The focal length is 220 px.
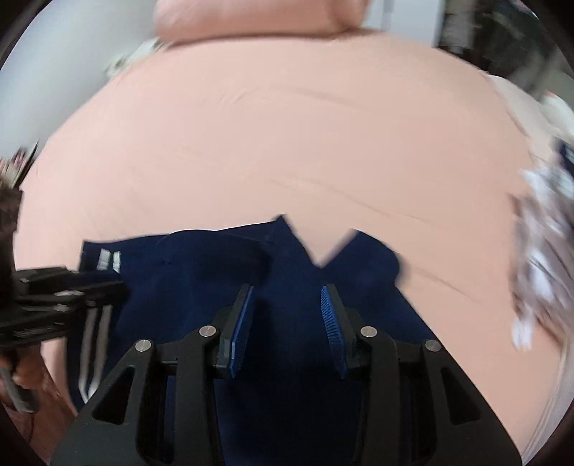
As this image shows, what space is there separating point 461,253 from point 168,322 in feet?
0.772

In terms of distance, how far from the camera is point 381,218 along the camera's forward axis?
0.163 metres

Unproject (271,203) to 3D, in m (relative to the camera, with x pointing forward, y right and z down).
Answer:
(0.179, -0.012, -0.026)

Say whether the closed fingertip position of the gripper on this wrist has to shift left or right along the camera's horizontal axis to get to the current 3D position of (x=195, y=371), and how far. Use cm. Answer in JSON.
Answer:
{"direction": "left", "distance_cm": 2.9}

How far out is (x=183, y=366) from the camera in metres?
0.056

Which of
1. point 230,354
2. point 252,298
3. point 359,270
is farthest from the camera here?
point 359,270

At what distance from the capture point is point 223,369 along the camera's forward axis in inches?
2.42

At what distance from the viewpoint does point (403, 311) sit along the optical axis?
0.128 meters

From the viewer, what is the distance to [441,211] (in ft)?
0.526

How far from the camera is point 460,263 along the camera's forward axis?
138 millimetres

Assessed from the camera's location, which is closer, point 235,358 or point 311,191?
point 235,358

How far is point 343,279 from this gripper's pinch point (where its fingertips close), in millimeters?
41

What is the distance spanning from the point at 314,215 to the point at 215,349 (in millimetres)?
124

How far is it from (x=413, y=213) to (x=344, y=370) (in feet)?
0.479

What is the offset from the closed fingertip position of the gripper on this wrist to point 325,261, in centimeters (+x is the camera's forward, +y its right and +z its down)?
(2.4, 2.7, -1.9)

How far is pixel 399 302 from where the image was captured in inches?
5.21

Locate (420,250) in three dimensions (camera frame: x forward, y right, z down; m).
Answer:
(0.148, 0.104, 0.011)

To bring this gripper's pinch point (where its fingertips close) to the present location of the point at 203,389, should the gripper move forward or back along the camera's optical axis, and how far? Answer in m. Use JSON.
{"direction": "back", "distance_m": 0.081}

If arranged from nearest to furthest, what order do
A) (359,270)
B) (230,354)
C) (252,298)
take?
(230,354) → (252,298) → (359,270)

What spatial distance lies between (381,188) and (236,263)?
13.4 centimetres

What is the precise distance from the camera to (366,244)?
15.5 centimetres

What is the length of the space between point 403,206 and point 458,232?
0.189 ft

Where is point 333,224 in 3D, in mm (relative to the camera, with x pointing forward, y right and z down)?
(165, 36, -8)

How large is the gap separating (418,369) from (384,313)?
72mm

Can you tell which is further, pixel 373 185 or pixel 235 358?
pixel 373 185

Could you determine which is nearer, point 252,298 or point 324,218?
point 252,298

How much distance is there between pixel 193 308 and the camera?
0.134 meters
